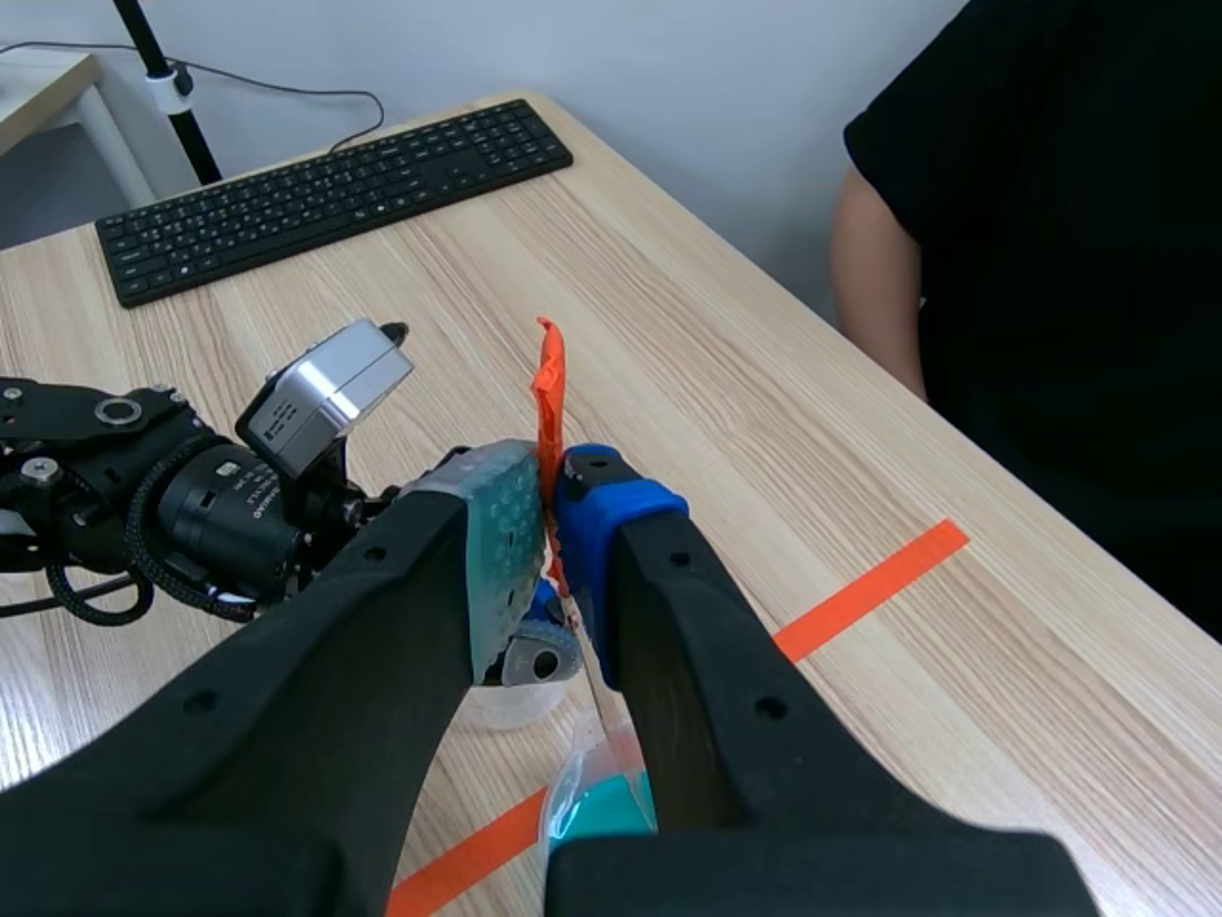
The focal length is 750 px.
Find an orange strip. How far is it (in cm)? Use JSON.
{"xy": [499, 841], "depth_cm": 37.0}
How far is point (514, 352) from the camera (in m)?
0.578
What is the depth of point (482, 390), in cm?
55.4
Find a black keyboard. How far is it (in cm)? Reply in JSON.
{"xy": [172, 247], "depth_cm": 63.2}
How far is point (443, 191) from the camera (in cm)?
68.9
